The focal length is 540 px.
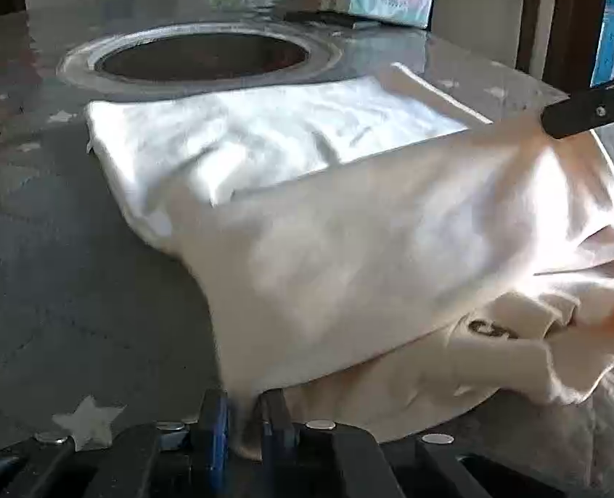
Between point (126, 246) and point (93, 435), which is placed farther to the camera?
point (126, 246)

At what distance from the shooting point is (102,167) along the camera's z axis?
313mm

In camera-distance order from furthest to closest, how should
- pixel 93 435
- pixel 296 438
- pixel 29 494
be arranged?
pixel 93 435, pixel 296 438, pixel 29 494

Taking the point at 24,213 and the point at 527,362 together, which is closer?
the point at 527,362

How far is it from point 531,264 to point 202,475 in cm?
17.9

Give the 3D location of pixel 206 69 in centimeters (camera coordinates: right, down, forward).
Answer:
(-9.9, -18.5, 52.4)

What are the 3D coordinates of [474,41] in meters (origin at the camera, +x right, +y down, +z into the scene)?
(0.876, -1.059, 2.532)

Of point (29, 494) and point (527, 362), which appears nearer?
point (29, 494)

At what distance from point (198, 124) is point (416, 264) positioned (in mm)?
221

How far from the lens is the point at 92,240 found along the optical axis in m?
0.26

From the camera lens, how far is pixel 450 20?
263.1 centimetres

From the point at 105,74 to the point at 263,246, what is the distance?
0.40m

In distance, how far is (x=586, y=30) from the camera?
2.08m

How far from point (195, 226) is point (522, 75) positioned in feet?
1.67

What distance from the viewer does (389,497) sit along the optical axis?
74 millimetres

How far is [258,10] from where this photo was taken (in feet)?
2.69

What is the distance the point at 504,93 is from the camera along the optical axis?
514 millimetres

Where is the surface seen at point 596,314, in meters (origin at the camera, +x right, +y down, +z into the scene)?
(0.127, 0.027, 0.208)

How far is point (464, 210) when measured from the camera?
0.23 metres

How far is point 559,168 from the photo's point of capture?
0.815ft

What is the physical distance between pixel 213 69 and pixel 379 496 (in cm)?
51.2

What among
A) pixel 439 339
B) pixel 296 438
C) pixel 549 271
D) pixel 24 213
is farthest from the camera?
pixel 24 213

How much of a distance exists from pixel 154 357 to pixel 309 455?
0.367 feet
